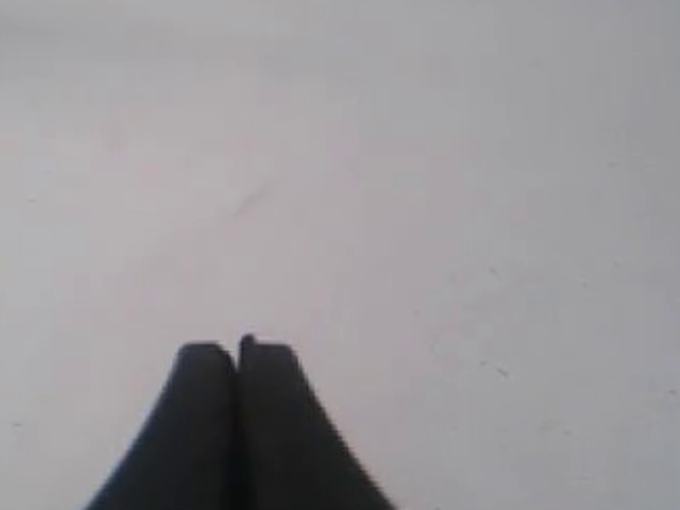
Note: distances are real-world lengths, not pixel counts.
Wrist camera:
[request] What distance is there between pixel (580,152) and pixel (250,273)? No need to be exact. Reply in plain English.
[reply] Just about 209 millimetres.
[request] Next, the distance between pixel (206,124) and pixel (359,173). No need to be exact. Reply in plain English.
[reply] Around 81 millimetres.
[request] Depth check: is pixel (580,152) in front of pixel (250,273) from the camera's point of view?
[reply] nope
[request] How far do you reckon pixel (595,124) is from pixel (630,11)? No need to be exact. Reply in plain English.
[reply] About 198 millimetres apart.
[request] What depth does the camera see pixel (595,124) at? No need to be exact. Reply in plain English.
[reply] 564 millimetres.
